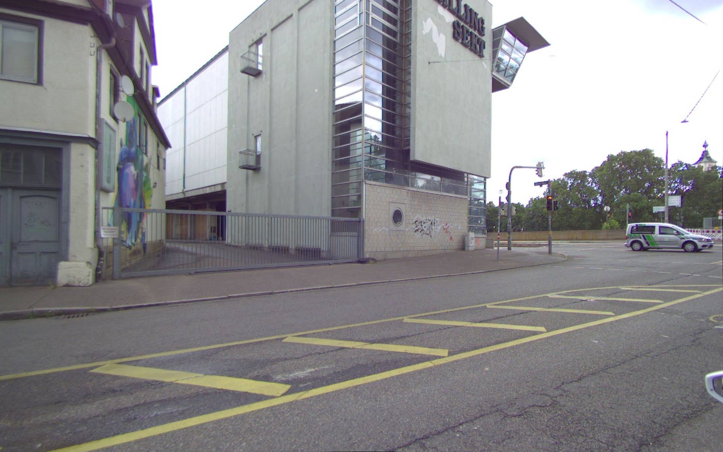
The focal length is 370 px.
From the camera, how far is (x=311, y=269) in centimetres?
1306

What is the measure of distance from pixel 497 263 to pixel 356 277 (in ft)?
24.7

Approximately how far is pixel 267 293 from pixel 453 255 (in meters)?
11.8

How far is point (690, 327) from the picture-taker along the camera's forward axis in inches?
229

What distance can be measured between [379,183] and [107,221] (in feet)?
43.5

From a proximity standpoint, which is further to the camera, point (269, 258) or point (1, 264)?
point (269, 258)

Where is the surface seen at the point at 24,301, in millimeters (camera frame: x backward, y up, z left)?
(-6868, -1304, 6296)

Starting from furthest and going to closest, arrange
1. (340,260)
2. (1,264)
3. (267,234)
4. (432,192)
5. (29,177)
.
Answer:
(432,192), (267,234), (340,260), (29,177), (1,264)

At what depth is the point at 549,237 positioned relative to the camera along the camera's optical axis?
154ft

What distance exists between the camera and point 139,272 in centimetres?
1075

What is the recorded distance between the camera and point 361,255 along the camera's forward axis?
59.5 ft

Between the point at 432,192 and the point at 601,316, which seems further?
the point at 432,192

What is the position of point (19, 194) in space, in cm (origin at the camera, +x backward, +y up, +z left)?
(-852, 74, 794)

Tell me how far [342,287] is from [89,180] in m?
11.8

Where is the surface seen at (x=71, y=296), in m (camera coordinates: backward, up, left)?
(-7.51, -1.31, 5.93)

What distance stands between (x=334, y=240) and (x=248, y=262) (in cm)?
441

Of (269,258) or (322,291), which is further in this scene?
(269,258)

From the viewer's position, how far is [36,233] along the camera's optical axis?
9447 mm

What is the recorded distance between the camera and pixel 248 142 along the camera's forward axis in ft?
72.0

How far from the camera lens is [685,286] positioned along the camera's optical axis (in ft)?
30.8

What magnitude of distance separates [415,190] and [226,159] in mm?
11842

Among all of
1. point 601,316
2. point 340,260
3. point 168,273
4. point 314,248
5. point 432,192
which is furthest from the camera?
point 432,192

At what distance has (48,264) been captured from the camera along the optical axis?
10.2 meters
